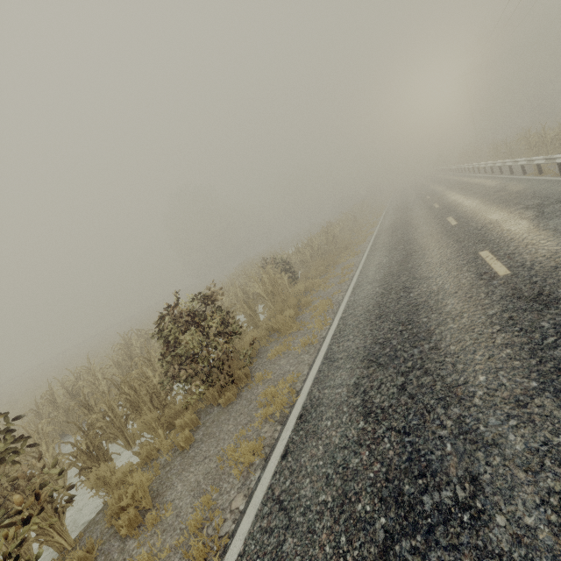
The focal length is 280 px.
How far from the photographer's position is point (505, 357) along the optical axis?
346 cm

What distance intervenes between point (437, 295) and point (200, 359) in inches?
204

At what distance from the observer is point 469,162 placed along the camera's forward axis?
3131 centimetres

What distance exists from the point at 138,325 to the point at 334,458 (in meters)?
33.2

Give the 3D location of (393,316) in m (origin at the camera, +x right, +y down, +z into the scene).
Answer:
(2.37, 0.76, 5.89)

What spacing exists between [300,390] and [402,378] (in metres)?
1.92

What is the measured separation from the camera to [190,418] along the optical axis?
19.1 feet

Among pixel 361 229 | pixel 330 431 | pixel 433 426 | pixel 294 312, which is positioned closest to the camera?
pixel 433 426

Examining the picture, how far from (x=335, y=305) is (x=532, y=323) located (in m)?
5.33

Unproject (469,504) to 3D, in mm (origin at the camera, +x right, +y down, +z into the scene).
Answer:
(1510, 1790, 2242)

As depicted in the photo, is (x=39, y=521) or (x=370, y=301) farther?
(x=370, y=301)

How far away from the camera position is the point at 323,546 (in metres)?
2.48

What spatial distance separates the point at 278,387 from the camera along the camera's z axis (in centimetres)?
585

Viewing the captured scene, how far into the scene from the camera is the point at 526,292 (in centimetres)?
449

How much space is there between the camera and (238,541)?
116 inches

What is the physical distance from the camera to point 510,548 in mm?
1906

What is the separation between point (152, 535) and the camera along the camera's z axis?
3.75m

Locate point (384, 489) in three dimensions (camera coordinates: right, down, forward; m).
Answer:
(0.99, 2.00, 2.68)

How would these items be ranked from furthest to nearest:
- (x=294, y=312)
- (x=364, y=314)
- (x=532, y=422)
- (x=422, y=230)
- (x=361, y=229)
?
(x=361, y=229) > (x=422, y=230) > (x=294, y=312) > (x=364, y=314) > (x=532, y=422)

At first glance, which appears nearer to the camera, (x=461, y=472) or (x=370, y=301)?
(x=461, y=472)
